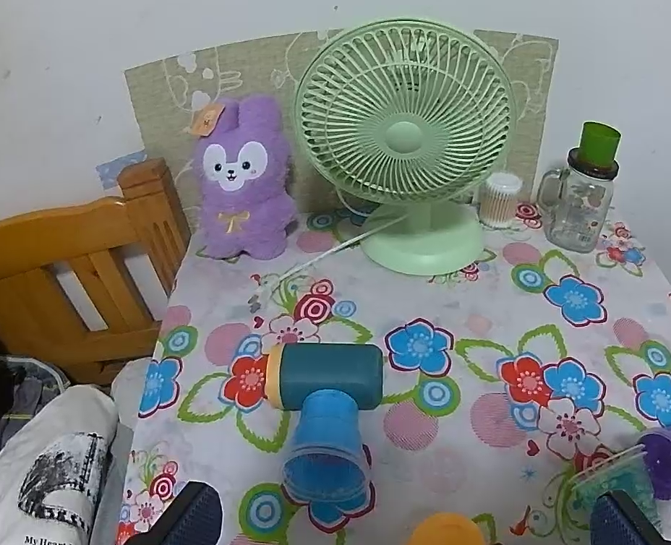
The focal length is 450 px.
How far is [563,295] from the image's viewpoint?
51.8 cm

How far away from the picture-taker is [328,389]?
0.39 meters

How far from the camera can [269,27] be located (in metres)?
0.52

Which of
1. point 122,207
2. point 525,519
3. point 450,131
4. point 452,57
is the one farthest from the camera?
point 122,207

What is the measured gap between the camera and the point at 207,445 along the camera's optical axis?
16.38 inches

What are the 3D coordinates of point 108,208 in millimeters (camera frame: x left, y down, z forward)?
(356, -113, 629)

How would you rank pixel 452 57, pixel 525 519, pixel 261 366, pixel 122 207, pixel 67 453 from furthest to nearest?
pixel 122 207
pixel 67 453
pixel 261 366
pixel 452 57
pixel 525 519

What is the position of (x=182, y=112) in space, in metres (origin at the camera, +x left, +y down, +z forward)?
(0.225, -0.238, 0.593)

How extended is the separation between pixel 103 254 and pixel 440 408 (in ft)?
1.97

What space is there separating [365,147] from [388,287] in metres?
0.20

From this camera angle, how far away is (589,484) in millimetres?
289

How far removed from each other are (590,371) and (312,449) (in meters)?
0.32

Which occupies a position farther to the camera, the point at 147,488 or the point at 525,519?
the point at 147,488

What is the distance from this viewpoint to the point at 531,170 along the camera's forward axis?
26.04 inches

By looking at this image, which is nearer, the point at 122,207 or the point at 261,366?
the point at 261,366

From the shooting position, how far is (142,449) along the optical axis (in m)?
0.42

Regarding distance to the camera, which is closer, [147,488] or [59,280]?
[147,488]

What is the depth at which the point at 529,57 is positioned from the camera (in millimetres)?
542

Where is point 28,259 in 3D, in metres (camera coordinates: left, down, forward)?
(0.561, -0.055, 0.672)

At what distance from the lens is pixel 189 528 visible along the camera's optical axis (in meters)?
0.09

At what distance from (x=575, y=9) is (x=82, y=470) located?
3.096 feet

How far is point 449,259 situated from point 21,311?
0.83m

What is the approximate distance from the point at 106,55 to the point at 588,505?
2.564 ft
